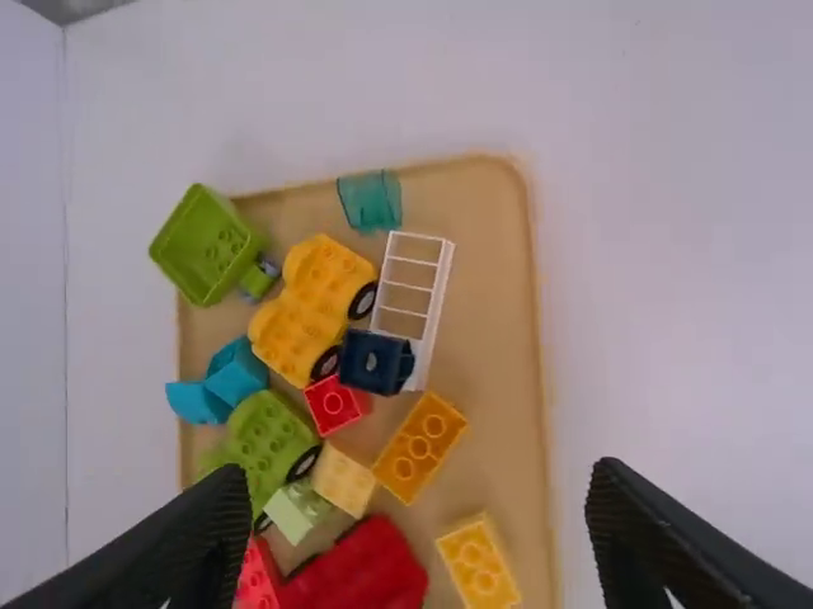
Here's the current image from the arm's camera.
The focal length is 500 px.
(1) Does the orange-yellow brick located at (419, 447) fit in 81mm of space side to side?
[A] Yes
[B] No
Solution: [A] Yes
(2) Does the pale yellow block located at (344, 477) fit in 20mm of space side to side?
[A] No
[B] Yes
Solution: [A] No
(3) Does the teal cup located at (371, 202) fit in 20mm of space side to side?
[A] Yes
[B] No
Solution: [B] No
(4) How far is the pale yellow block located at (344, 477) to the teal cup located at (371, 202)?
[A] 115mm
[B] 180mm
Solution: [B] 180mm
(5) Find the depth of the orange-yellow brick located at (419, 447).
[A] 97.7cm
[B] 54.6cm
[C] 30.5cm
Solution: [C] 30.5cm
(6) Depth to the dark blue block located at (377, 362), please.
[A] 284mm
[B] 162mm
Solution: [A] 284mm
